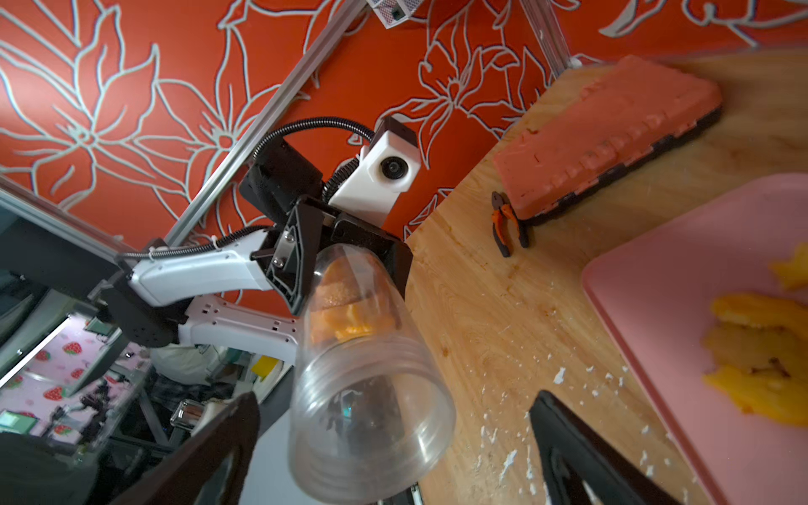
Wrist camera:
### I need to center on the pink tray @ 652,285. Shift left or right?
The answer is right.

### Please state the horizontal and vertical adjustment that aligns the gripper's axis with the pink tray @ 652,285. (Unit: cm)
Go 28.7 centimetres right and 9.1 centimetres down.

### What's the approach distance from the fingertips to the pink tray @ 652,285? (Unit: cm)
20.6 centimetres forward.

